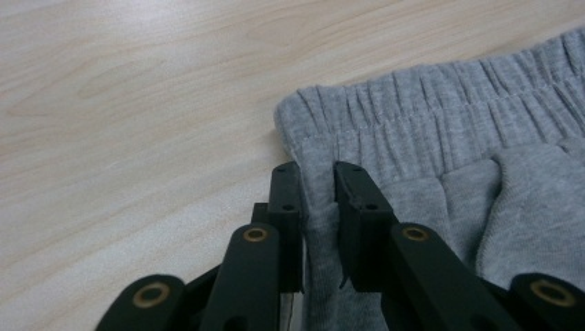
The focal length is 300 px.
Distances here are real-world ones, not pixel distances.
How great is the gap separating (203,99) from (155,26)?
45mm

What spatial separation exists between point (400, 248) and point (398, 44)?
0.117m

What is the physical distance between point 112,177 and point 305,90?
0.082m

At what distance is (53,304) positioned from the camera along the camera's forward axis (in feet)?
0.329

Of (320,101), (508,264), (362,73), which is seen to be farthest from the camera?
(362,73)

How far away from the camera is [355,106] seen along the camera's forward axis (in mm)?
114

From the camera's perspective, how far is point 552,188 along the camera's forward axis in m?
0.091

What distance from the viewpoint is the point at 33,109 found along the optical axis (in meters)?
0.120

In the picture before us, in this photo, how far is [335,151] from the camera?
10.6 cm

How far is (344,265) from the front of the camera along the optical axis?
0.084 metres

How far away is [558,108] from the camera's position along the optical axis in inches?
4.53

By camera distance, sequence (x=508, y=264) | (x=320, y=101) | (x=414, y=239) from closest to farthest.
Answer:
(x=414, y=239) < (x=508, y=264) < (x=320, y=101)

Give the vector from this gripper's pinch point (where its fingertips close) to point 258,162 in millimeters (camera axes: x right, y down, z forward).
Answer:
(-23, -9, 8)

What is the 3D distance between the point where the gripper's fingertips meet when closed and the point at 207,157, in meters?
0.045

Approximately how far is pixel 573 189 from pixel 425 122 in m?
0.048

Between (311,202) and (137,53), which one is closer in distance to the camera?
(311,202)

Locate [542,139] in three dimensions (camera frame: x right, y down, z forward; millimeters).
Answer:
(90, -9, 107)

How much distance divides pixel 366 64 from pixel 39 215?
0.147m

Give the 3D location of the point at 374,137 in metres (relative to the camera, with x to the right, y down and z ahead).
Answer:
(0.030, -0.010, 0.110)

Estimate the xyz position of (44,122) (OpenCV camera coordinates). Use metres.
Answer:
(-0.099, -0.018, 0.119)

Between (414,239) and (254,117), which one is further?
(254,117)

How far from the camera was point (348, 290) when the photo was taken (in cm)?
8.7

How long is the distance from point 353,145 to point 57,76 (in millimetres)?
126

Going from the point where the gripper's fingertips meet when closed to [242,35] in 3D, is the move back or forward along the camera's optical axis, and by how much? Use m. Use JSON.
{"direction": "forward", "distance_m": 0.026}

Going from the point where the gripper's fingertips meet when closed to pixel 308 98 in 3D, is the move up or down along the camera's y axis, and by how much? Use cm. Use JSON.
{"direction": "up", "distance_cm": 3.2}

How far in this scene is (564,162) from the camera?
0.314 ft
